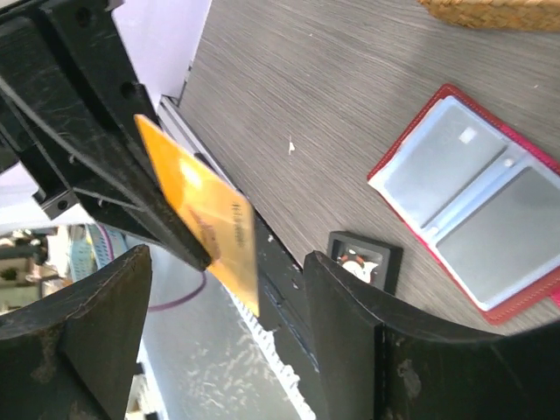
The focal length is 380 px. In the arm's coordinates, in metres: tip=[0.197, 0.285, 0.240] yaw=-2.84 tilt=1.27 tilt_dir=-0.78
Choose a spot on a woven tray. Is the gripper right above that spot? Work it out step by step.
Woven tray: pixel (471, 17)
Where the gripper would land: (227, 254)
Error right in the picture ≈ 0.006 m
Error up in the picture ≈ 0.179 m
Picture right, in the arm's axes = (cos(yaw), sin(yaw)) = (cos(-2.84), sin(-2.84)) = (-0.955, -0.297)
Picture up, in the arm's axes = (-sin(yaw), cos(yaw)) = (0.297, -0.955)
Move = error right · picture right + error up · picture up = 0.006 · (-0.955, -0.297) + 0.179 · (0.297, -0.955) = (0.047, -0.173) m
Target = tip + move = (0.197, 0.285) + (0.047, -0.173) = (0.244, 0.112) m
Length of the move = √(0.047² + (-0.173)²) = 0.179 m
Lined up (within 0.02 m)? 0.179 ≥ 0.02, so no
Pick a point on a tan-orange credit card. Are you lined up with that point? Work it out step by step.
Tan-orange credit card: pixel (210, 206)
Where the gripper would land: (227, 254)
Error right in the picture ≈ 0.015 m, ignoring height (the point only appears left of the landing spot because of the viewpoint)
Error up in the picture ≈ 0.016 m
Picture right, in the arm's axes = (cos(yaw), sin(yaw)) = (cos(-2.84), sin(-2.84)) = (-0.955, -0.297)
Picture up, in the arm's axes = (-sin(yaw), cos(yaw)) = (0.297, -0.955)
Move = error right · picture right + error up · picture up = 0.015 · (-0.955, -0.297) + 0.016 · (0.297, -0.955) = (-0.010, -0.020) m
Target = tip + move = (0.197, 0.285) + (-0.010, -0.020) = (0.187, 0.265) m
Length of the move = √((-0.010)² + (-0.020)²) = 0.022 m
Lined up (within 0.02 m)? 0.022 ≥ 0.02, so no
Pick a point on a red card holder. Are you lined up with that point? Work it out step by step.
Red card holder: pixel (556, 280)
Where the gripper would land: (227, 254)
Error right in the picture ≈ 0.038 m
Error up in the picture ≈ -0.015 m
Picture right, in the arm's axes = (cos(yaw), sin(yaw)) = (cos(-2.84), sin(-2.84)) = (-0.955, -0.297)
Picture up, in the arm's axes = (-sin(yaw), cos(yaw)) = (0.297, -0.955)
Move = error right · picture right + error up · picture up = 0.038 · (-0.955, -0.297) + (-0.015) · (0.297, -0.955) = (-0.041, 0.003) m
Target = tip + move = (0.197, 0.285) + (-0.041, 0.003) = (0.156, 0.288) m
Length of the move = √((-0.041)² + 0.003²) = 0.041 m
Lined up (within 0.02 m)? 0.041 ≥ 0.02, so no
